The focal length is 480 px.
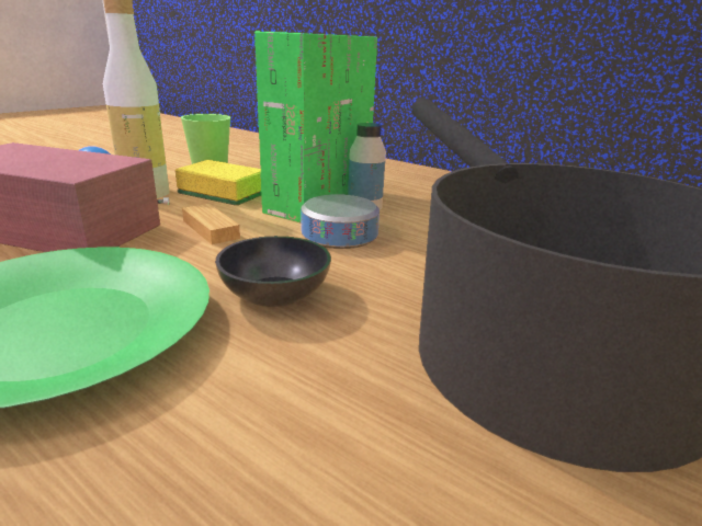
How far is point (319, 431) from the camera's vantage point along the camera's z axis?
26.9 centimetres

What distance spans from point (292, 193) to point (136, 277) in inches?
8.26

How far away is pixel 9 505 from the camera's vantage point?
0.220m

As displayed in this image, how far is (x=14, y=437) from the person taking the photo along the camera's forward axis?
0.256 m

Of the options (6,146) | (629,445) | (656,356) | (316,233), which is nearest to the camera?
(656,356)

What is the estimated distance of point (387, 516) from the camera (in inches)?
8.76

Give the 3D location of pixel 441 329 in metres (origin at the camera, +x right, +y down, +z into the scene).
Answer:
(0.054, 0.040, 0.289)

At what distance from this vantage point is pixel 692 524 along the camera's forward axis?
225mm

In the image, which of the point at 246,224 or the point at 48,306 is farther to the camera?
the point at 246,224

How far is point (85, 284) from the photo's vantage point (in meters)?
0.400

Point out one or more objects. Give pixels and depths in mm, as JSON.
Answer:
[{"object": "bowl", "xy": [273, 266], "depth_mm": 434}, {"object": "can", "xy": [340, 220], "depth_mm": 486}, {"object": "box", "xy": [74, 198], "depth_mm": 428}, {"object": "bottle", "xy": [368, 163], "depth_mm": 586}]

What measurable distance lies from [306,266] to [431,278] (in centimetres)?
15.8

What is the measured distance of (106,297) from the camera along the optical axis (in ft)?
1.264

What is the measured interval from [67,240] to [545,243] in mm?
430

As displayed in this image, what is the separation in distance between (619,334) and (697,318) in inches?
1.23

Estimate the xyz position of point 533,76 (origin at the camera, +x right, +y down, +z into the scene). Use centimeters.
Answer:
(28.3, -28.9, 74.8)

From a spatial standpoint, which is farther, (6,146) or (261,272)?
(6,146)

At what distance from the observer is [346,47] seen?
55.0 centimetres
